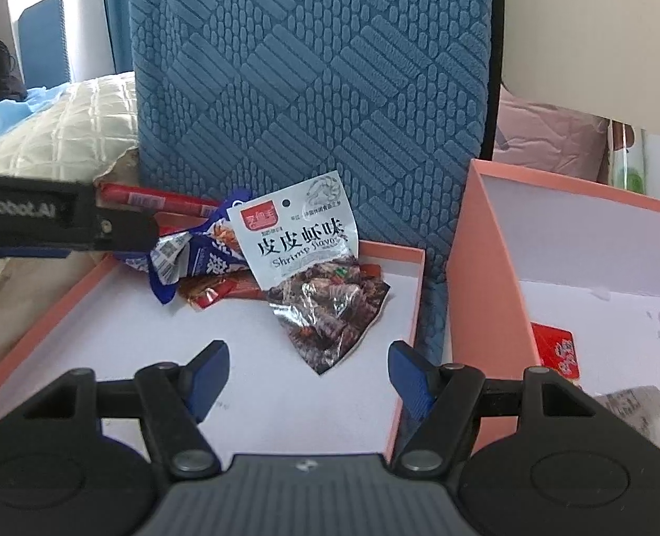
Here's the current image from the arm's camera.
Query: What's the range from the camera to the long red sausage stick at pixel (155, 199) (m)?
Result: About 0.380 m
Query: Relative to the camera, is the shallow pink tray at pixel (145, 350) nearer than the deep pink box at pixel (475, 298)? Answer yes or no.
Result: No
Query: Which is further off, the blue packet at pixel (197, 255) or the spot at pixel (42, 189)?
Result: The blue packet at pixel (197, 255)
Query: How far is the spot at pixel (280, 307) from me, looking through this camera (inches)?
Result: About 12.7 in
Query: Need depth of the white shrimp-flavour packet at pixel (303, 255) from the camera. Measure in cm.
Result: About 35.6 cm
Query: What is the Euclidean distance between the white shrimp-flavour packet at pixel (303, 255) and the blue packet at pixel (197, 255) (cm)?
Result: About 10.3 cm
